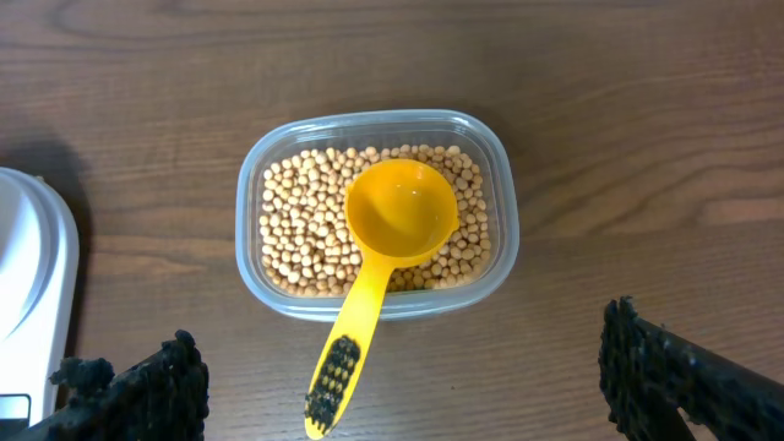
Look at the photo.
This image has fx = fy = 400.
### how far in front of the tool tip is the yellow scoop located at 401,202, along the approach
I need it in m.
The along-axis distance from the fingertips to the yellow scoop located at 401,202 works out to 0.154 meters.

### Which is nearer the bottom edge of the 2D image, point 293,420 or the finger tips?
Point 293,420 is closer to the bottom edge than the finger tips.

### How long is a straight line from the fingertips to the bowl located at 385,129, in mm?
Straight-line range from the fingertips to the bowl located at 385,129: 175 millimeters.

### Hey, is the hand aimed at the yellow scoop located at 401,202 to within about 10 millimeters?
Nope.

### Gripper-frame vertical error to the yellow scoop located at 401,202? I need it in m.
In the tool frame, the vertical correction needed to align with the yellow scoop located at 401,202 is 0.021 meters down.

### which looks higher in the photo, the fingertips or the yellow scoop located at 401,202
In the photo, the yellow scoop located at 401,202 appears higher than the fingertips.

